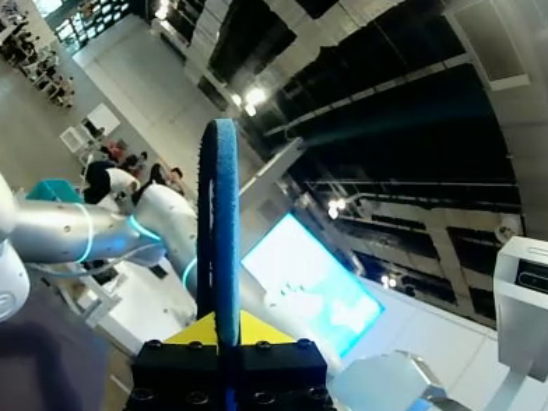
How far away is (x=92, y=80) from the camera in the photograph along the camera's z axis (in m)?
6.279

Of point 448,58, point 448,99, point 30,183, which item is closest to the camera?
point 30,183

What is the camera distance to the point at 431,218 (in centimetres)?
520.6

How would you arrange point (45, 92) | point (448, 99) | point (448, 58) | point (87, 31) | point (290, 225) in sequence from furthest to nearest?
point (87, 31)
point (45, 92)
point (448, 99)
point (448, 58)
point (290, 225)

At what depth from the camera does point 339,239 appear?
26.110 ft

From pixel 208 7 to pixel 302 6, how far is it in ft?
8.336

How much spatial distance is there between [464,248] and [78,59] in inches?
410.37

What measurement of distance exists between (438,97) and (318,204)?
4.831 m

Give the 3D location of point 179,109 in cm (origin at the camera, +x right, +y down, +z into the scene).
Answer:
(-248.5, -258.1, 735.6)

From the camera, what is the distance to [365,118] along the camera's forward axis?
501.8 cm

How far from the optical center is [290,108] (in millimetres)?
6300

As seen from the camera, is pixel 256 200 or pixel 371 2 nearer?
pixel 371 2

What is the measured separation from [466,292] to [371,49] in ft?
17.454

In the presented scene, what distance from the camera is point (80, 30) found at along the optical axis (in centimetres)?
583.5

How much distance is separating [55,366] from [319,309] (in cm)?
167.8

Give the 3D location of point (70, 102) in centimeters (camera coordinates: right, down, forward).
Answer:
(-510.9, -265.0, 590.9)

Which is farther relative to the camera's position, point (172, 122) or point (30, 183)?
point (172, 122)

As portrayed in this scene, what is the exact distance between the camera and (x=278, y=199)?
782.5cm

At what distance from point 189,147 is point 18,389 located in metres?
7.453

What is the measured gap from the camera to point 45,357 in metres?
0.515

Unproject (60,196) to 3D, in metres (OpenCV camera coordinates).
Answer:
(-1.239, -0.048, 1.407)

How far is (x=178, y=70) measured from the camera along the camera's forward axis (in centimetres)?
740.2

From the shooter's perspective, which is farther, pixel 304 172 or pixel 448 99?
pixel 304 172
